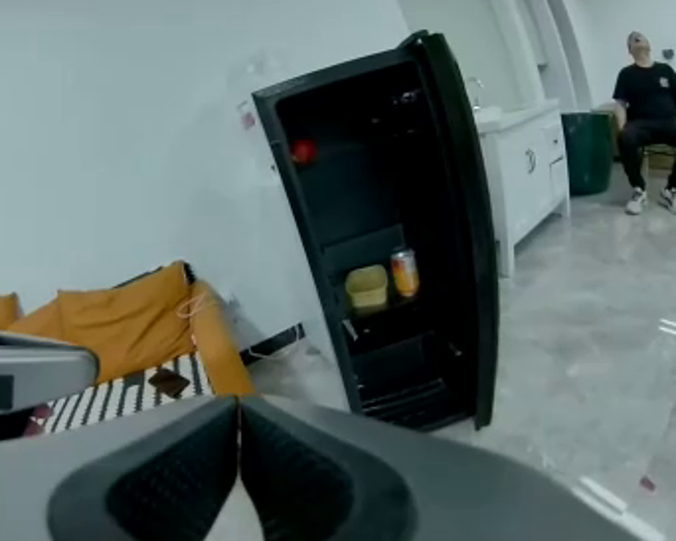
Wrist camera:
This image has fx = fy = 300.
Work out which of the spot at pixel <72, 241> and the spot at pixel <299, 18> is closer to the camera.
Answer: The spot at pixel <72, 241>
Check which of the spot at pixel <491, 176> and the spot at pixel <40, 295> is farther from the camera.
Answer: The spot at pixel <491, 176>
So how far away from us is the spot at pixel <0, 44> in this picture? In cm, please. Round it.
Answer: Approx. 50 centimeters
